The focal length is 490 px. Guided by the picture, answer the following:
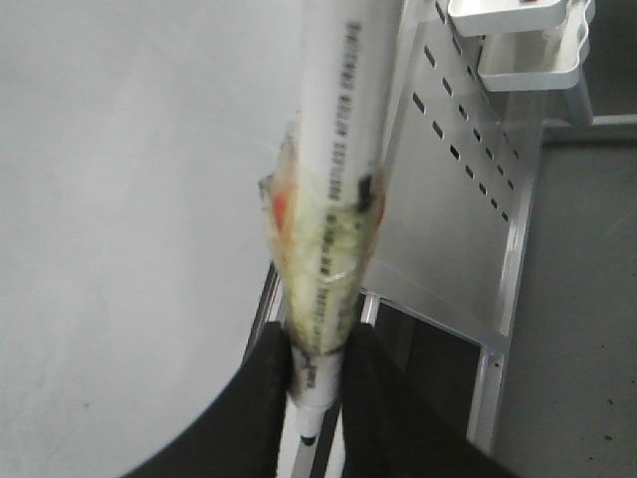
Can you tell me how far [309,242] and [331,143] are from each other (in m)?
0.020

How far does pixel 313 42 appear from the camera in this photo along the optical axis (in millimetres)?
65

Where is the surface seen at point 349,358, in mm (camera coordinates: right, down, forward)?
(6, 28, 98)

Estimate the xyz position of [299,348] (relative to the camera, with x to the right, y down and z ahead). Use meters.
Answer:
(-0.004, 0.027, 0.104)

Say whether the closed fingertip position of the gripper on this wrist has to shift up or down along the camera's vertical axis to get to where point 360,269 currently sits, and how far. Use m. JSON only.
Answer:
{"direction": "up", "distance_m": 0.024}

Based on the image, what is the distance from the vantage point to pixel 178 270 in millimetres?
185

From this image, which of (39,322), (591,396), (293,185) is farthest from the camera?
(591,396)

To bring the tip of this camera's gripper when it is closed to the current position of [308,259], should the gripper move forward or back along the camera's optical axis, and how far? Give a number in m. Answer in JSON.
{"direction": "back", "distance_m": 0.029}

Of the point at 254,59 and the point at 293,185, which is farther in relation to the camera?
the point at 254,59

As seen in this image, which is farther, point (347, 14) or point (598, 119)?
point (598, 119)

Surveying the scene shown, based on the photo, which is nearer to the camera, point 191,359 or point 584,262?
point 191,359

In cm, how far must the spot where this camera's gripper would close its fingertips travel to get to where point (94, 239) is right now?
8.7

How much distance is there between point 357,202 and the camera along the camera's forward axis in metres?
0.079

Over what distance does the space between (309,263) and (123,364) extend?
114mm

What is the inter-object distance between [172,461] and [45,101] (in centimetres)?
11.9

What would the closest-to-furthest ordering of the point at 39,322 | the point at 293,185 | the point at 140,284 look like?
1. the point at 293,185
2. the point at 39,322
3. the point at 140,284

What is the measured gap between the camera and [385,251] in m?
0.327

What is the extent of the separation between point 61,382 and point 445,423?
129mm

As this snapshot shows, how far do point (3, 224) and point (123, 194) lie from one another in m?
0.037

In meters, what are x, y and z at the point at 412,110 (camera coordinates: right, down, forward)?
(0.066, -0.077, 0.350)

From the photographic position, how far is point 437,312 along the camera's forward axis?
398 mm

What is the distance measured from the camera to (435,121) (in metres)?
0.385

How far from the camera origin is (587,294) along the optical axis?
884mm

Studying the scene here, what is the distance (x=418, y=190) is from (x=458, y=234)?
0.098 m

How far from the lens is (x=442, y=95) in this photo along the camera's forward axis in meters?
0.390

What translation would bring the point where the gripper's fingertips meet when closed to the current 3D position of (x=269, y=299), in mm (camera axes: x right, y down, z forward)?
(-23, 4, 110)

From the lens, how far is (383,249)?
0.325 metres
